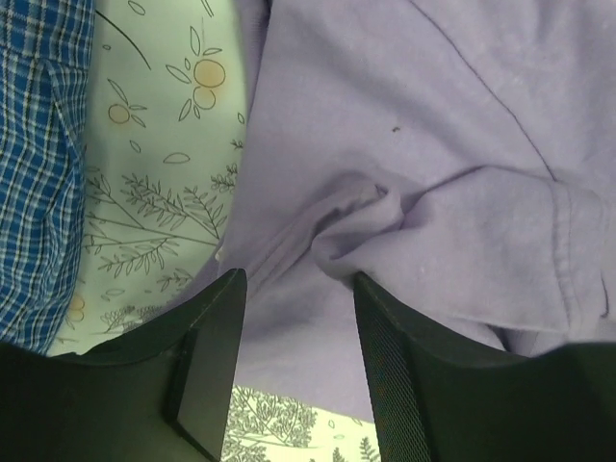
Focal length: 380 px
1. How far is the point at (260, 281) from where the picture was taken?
From the viewpoint of this photo, the point at (260, 281) is 174 millimetres away.
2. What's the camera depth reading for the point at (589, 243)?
The distance from the camera to the point at (589, 243) is 170 millimetres.
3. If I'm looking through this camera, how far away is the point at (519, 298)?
The point at (519, 298) has a depth from the camera of 168 millimetres.
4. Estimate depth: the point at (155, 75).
From the lens, the point at (155, 75) is about 155 millimetres away.
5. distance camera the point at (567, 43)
In camera coordinates, the point at (567, 43) has a depth of 158 millimetres.
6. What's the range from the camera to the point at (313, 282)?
The point at (313, 282) lies at roughly 177 millimetres from the camera.
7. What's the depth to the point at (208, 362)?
The estimated depth of the point at (208, 362) from the camera is 94 millimetres.
